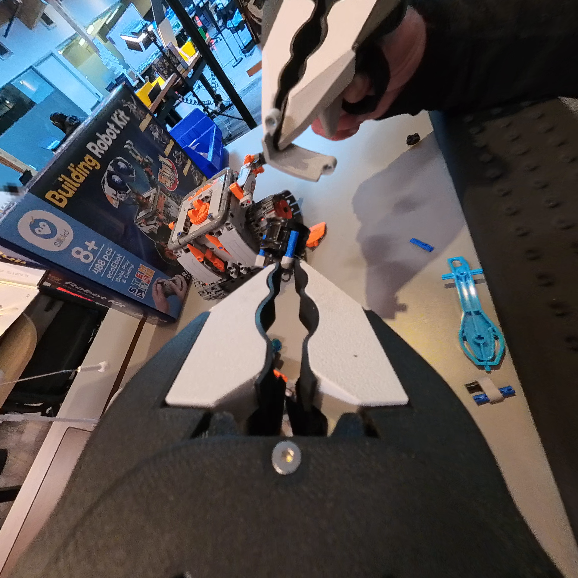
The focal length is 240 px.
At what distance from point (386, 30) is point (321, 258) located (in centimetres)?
19.9

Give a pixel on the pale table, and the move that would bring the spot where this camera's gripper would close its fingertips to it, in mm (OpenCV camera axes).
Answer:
(359,194), offset (94, -111, 172)

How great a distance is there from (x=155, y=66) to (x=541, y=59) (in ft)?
10.71

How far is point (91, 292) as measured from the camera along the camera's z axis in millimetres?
316

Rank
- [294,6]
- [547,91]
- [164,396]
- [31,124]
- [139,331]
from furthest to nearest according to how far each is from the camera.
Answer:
1. [31,124]
2. [139,331]
3. [547,91]
4. [294,6]
5. [164,396]

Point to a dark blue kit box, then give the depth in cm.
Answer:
[94,219], 31.2 cm

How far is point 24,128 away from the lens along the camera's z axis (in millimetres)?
4851

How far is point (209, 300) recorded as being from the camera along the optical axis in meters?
0.35

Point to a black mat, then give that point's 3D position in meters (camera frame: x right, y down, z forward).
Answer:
[531, 250], at (0.177, -0.028, 0.177)

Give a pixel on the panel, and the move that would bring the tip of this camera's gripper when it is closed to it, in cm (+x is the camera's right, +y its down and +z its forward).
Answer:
(297, 162), offset (0.5, -6.1, -0.4)

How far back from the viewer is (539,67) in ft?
0.71

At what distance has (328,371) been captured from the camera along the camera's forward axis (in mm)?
71

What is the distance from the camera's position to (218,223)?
24.3 centimetres

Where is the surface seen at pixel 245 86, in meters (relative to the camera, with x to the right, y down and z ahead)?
(-0.648, -2.995, 3.587)

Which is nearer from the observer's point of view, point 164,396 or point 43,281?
point 164,396

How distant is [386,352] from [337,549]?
0.163 ft

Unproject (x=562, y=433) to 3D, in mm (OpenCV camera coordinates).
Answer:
(151, 79, 134)

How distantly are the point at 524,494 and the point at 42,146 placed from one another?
773.8 cm

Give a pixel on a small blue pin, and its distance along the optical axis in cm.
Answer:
(421, 244), 23.9 cm

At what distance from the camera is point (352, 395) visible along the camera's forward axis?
0.212 feet

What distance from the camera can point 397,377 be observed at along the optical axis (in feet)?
0.23

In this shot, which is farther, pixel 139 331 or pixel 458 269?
pixel 139 331
